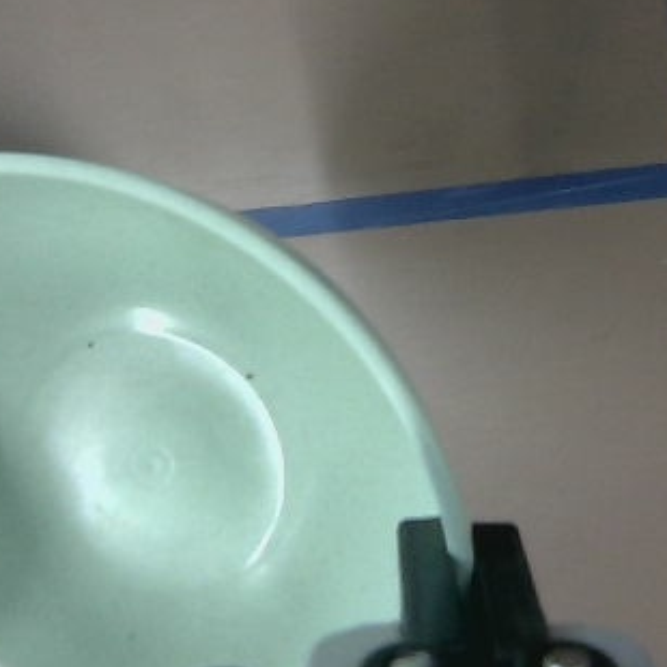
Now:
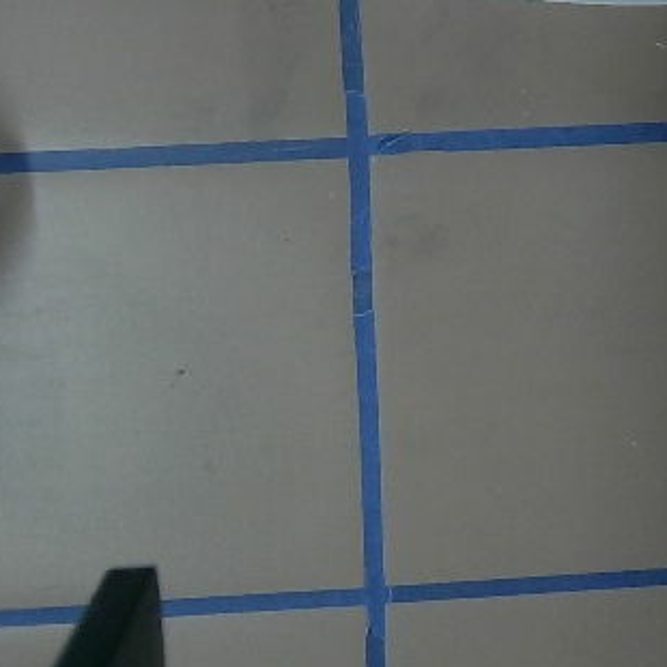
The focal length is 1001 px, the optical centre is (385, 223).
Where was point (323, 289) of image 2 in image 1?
[666, 417]
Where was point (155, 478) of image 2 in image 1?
out of view
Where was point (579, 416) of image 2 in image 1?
out of view
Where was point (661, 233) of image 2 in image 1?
out of view
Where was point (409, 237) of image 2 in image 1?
out of view
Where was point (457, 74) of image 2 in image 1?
out of view
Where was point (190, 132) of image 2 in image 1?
[424, 173]
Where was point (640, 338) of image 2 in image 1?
out of view
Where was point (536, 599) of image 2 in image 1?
out of view
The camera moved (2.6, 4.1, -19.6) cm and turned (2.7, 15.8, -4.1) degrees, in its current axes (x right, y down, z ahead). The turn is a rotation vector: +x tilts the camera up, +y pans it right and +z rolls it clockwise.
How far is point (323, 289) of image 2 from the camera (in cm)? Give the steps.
Same point in image 1: (666, 417)
Lens distortion: small
Corrected for the turn = (666, 417) rotated by (-2.7, -15.8, 4.1) degrees = (369, 468)
Shift in y = 468 - 289 = 179 px
Pixels from centre = 468 - 223 = 245 px
Depth = (focal length * move down - pixels from centre * move ahead) / shift = (1001 * 4.1 - 245 * (-19.6)) / 179 = (4104.1 - (-4802)) / 179 = 8906.1 / 179 = 49.8 cm
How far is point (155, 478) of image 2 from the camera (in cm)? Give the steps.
Same point in image 1: out of view, so can't triangulate
Estimated depth ≈ 50.9 cm
